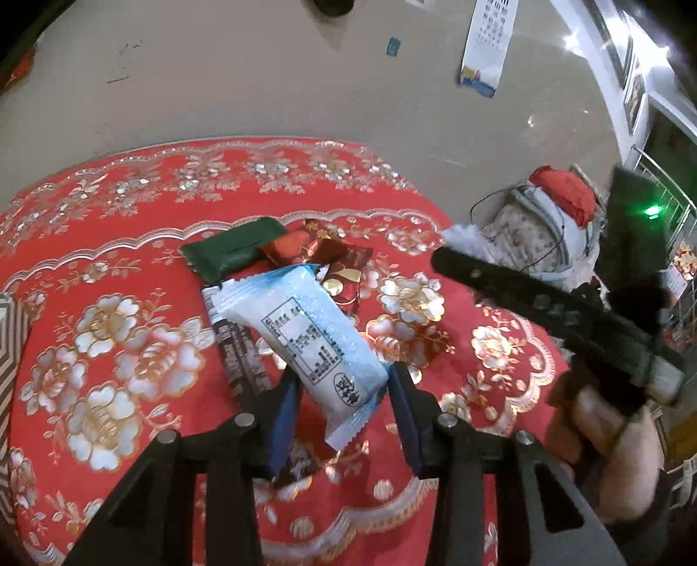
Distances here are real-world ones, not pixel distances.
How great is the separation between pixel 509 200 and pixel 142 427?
4.275 ft

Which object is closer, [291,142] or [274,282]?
[274,282]

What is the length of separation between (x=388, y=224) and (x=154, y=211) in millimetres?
271

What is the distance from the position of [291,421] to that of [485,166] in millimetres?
1023

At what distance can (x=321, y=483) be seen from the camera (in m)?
0.117

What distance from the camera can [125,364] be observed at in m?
0.124

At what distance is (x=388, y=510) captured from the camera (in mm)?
112

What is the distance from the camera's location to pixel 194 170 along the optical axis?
0.300 m

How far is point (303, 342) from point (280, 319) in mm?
13

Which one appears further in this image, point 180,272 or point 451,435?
point 180,272

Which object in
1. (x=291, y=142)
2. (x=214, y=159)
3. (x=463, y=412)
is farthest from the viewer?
(x=291, y=142)

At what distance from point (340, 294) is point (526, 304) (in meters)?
0.131

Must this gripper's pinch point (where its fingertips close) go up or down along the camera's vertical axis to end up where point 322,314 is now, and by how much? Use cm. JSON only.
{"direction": "up", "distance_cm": 2.9}

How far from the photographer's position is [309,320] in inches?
4.23

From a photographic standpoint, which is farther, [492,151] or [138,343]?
[492,151]

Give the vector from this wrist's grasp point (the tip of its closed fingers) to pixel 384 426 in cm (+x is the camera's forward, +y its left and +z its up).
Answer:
(1.7, -2.5, -4.2)

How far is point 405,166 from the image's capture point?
672 millimetres

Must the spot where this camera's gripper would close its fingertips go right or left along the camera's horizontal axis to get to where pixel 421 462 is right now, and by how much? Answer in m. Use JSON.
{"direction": "right", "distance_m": 0.023}

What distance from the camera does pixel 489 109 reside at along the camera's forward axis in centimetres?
59.1

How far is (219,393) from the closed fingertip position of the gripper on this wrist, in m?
0.074

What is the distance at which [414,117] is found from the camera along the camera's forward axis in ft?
1.826

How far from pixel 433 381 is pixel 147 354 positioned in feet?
0.640

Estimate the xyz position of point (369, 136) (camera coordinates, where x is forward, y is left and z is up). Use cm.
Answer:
(56.2, -6.2, 39.9)

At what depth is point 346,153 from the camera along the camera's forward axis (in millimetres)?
462

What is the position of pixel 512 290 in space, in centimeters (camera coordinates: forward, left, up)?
(9.9, -7.2, 0.4)

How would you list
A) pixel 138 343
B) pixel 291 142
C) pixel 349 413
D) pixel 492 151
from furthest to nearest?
pixel 492 151 → pixel 291 142 → pixel 138 343 → pixel 349 413

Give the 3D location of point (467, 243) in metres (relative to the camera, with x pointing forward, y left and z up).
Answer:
(0.162, -0.082, 0.038)
